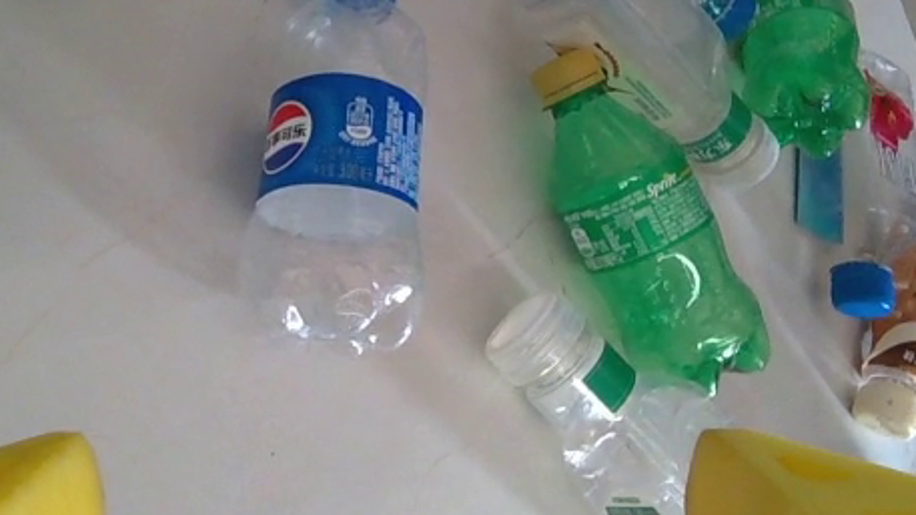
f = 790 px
Viewing this photo upside down, on which side of the green bottle at pixel [626, 191] does the blue cap at pixel [862, 285] appear: left or right? Answer in JSON.
Answer: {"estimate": "left"}
Which of the green bottle at pixel [626, 191] or the blue cap at pixel [862, 285] would a right-to-left scan of the image pass over first? Answer in JSON.
Answer: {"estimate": "the blue cap"}
